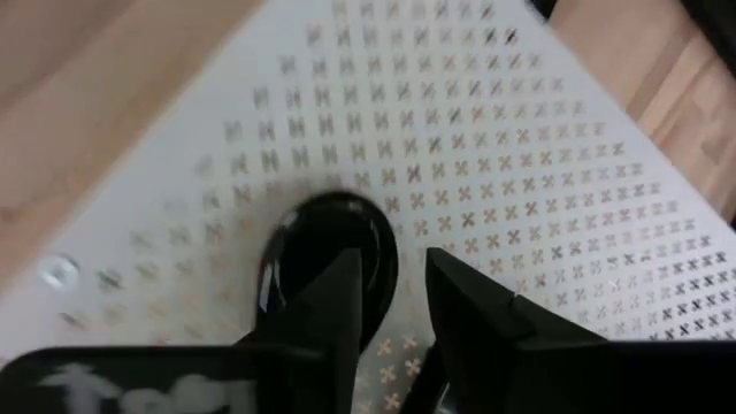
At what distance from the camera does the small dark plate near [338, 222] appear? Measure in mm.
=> About 139 mm.
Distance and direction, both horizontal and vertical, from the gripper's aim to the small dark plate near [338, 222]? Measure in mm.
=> Left 21 mm, then up 1 mm.
